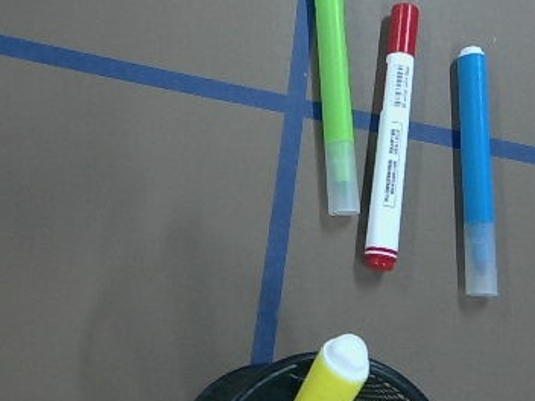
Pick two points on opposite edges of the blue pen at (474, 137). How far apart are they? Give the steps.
Real span ≈ 13.1 cm
Opposite edges: (471, 46), (481, 295)
Span in pixels = √((481 - 471)² + (295 - 46)²) = 249 px
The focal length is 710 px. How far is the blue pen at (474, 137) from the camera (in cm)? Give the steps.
Distance = focal length · real span / span in pixels = 710 · 13.1 / 249 = 37.4 cm
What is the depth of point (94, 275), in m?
0.312
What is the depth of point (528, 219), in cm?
37.1
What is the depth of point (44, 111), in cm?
33.2
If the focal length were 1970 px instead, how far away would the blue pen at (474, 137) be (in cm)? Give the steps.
Distance = focal length · real span / span in pixels = 1970 · 13.1 / 249 = 103.6 cm
